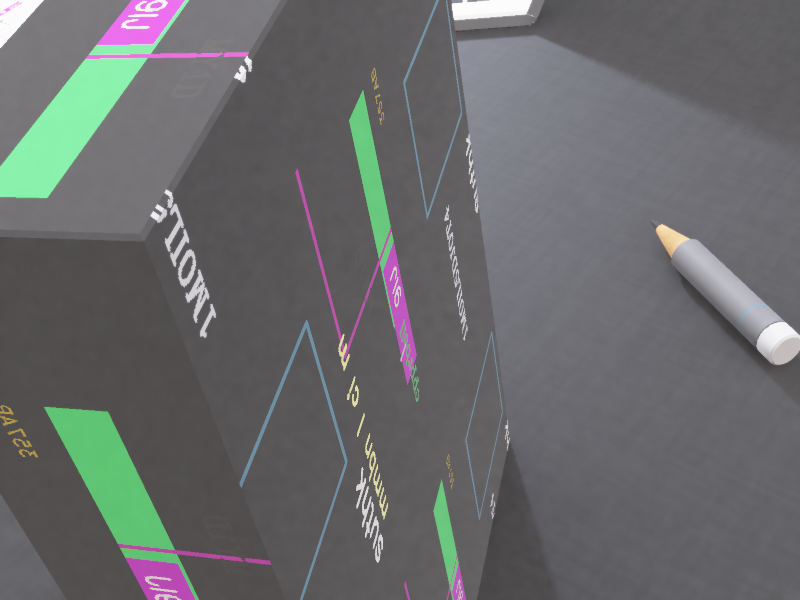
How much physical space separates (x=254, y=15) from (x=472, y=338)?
8.21 inches

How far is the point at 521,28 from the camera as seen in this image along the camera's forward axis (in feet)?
2.464

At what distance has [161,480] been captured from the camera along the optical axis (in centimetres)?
21.3

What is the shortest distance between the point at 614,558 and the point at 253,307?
273 millimetres

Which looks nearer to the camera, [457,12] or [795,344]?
[795,344]

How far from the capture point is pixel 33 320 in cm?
18.8

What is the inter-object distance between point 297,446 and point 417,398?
3.92 inches

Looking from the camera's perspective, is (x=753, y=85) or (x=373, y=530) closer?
(x=373, y=530)

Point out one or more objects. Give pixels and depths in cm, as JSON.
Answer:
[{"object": "marker", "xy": [731, 297], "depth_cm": 51.3}]

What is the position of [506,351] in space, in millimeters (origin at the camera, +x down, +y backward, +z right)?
(24, -532, 50)

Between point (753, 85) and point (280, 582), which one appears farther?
point (753, 85)

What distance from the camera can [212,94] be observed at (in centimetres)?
19.6

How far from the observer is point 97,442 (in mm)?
209

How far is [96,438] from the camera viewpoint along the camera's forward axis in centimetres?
20.8

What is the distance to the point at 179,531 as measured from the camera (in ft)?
0.735

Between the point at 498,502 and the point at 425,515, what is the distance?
0.412ft

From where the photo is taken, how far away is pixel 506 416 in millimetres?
481

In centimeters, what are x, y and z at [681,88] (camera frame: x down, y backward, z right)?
(-12.6, -67.0, 16.7)
